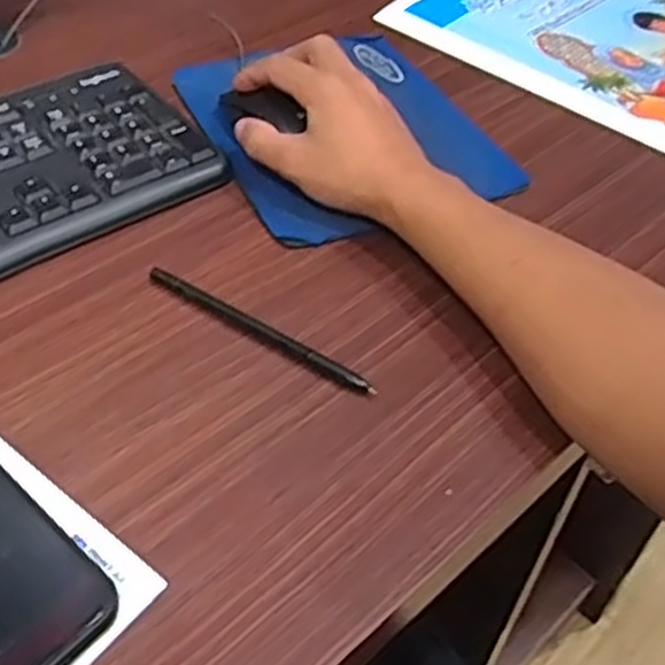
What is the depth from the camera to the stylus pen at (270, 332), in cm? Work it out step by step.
Edge pixels: (150, 272), (375, 395)
Real size across the line of sight: about 13.2 cm
Apparent size = sqrt((375 - 150)^2 + (395 - 272)^2) = 256 px
Focal length: about 870 px
Depth = focal length * real size / apparent size = 870 * 13.2 / 256 = 44.9 cm
